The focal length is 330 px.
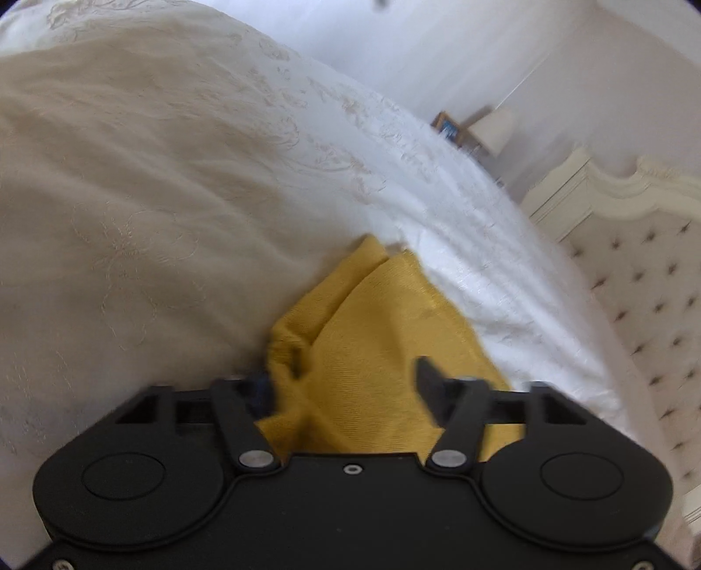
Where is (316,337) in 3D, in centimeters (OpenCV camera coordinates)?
(-1.6, 2.1, 14.1)

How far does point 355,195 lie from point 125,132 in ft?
0.558

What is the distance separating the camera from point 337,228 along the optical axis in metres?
0.205

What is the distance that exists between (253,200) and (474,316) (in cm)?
19.6

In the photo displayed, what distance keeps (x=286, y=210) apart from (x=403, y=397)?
0.392ft

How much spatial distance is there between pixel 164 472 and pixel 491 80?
5.888 ft

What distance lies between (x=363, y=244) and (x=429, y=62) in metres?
1.364

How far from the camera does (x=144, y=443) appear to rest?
0.177ft

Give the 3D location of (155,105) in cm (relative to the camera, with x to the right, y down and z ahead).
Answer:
(-12.7, -11.8, 15.7)

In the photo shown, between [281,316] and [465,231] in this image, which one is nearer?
[281,316]

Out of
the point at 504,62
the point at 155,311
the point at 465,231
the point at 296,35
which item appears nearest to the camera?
the point at 155,311

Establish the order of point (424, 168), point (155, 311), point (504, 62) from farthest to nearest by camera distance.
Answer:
point (504, 62) > point (424, 168) > point (155, 311)

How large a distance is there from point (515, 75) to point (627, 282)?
1.158 metres

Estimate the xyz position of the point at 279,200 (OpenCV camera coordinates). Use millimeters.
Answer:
(-43, -52, 183)

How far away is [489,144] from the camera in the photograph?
4.385 ft

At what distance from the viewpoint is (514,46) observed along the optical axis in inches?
44.50

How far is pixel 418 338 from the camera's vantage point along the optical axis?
0.184 metres

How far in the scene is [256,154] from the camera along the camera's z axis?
0.195 metres

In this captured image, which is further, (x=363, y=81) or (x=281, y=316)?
(x=363, y=81)

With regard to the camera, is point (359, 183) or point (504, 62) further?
point (504, 62)

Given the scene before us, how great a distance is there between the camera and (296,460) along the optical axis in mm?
58

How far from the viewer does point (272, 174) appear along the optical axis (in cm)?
19.3

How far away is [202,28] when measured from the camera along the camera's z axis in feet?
0.827
